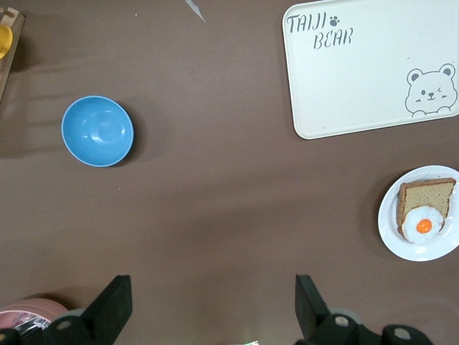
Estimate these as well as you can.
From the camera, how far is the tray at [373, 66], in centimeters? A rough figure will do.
57 cm
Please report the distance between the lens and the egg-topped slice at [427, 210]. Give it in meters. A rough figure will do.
0.60 m
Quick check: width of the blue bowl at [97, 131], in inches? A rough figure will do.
5 in
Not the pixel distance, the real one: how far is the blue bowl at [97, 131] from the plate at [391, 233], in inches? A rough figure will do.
27 in
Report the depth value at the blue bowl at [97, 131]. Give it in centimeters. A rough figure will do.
57 cm
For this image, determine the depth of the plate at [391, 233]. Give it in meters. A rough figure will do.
0.63 m
